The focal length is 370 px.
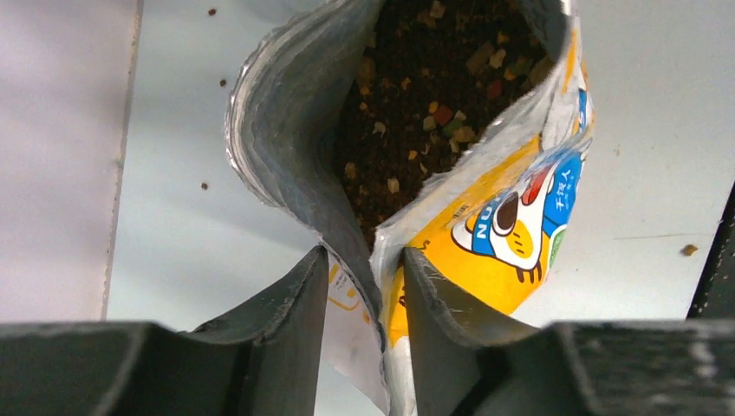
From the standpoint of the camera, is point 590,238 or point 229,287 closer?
point 590,238

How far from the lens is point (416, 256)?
0.422 feet

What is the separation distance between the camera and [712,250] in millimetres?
324

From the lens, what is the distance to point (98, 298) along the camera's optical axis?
585 millimetres

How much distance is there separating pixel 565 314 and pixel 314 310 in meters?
0.341

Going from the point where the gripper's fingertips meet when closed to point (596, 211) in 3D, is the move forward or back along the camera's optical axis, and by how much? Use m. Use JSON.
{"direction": "forward", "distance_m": 0.202}

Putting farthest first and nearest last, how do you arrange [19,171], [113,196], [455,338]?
1. [113,196]
2. [19,171]
3. [455,338]

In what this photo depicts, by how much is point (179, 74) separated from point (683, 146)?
57.7 cm

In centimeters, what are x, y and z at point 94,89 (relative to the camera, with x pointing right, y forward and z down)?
(-37.8, 50.5, -16.3)

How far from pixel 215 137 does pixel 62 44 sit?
0.695 ft

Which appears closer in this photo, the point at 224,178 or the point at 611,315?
the point at 611,315

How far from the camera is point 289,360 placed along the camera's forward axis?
0.076m

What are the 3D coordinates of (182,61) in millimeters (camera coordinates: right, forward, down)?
(-253, 498, -198)

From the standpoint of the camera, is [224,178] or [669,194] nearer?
[669,194]

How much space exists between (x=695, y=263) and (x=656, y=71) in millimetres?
175

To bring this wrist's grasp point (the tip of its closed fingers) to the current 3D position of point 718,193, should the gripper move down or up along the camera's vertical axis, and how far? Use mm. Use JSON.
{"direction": "up", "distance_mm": 31}

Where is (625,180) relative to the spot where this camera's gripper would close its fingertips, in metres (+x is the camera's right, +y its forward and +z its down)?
(0.239, 0.193, -0.044)

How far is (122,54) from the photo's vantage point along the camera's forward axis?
525 millimetres

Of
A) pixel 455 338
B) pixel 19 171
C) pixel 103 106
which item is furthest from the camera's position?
pixel 103 106

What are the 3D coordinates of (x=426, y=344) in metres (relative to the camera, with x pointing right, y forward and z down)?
(0.014, 0.091, 0.033)

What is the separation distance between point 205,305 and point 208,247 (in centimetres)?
8.2

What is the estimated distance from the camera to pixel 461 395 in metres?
0.061

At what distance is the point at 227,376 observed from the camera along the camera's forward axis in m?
0.051

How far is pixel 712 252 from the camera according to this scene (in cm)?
32.4

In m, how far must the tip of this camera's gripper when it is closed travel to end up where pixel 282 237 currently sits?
0.334

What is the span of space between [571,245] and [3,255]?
0.657 metres

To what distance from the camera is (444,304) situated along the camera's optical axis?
8.7 centimetres
